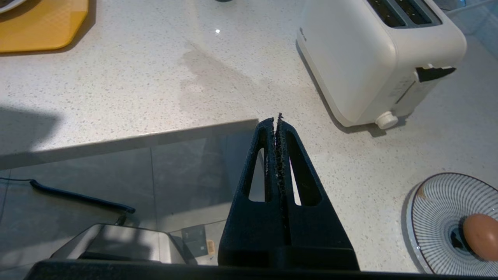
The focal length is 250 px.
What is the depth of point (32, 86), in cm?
39.3
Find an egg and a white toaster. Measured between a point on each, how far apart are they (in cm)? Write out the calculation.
Egg: at (479, 224), depth ≈ 28.6 cm
White toaster: at (383, 47), depth ≈ 28.0 cm
Difference in the image plane ≈ 23.1 cm
Depth difference = 28.6 - 28.0 = 0.6 cm
Total distance = √(difference in the image plane² + depth difference²) = √(23.1² + 0.6²) = 23.1 cm
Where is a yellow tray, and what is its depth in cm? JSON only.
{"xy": [40, 24], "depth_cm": 44.8}
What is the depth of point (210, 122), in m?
0.370
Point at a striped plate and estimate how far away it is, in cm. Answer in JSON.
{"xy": [452, 196], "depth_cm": 30.9}
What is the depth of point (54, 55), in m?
0.434
